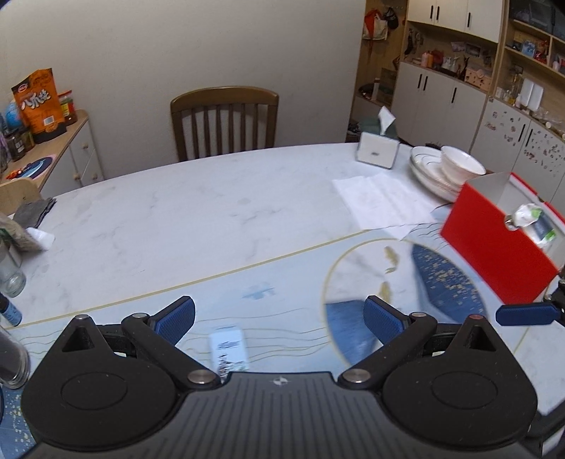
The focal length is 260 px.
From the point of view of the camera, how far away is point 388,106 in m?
2.428

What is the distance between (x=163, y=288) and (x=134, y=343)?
0.235 meters

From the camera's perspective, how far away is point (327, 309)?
0.289 metres

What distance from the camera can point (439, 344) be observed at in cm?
7.9

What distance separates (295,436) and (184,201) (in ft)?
1.378

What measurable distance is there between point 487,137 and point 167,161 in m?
2.217

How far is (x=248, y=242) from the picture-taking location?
0.358 metres

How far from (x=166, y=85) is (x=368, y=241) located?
990 mm

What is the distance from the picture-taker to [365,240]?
1.238 ft

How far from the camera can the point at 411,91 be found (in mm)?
2051

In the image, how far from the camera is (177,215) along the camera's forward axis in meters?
0.390

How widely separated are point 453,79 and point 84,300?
258.5 cm

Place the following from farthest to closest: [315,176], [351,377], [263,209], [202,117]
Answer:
[202,117]
[315,176]
[263,209]
[351,377]

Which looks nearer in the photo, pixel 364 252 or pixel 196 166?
pixel 364 252

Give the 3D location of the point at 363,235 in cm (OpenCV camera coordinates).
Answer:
(12.5, 0.0, 38.4)

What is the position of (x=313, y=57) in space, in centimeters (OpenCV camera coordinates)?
(15.8, -84.0, 103.9)

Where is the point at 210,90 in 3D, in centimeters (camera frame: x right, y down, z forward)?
(-28.4, -59.2, 93.8)

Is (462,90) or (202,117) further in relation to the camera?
(462,90)

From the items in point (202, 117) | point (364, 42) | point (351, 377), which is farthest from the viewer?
point (364, 42)

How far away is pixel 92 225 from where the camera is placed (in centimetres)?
36.0

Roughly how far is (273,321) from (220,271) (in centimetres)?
9.4

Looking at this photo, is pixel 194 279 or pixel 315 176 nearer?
pixel 194 279

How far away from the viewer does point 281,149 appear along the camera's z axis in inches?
22.74
